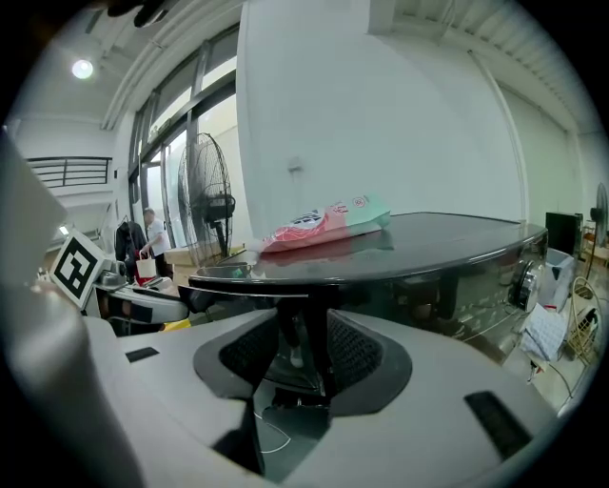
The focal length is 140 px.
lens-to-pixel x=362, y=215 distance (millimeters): 247
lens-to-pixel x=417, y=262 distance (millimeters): 114
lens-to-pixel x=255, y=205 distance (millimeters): 954
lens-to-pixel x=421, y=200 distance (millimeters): 710
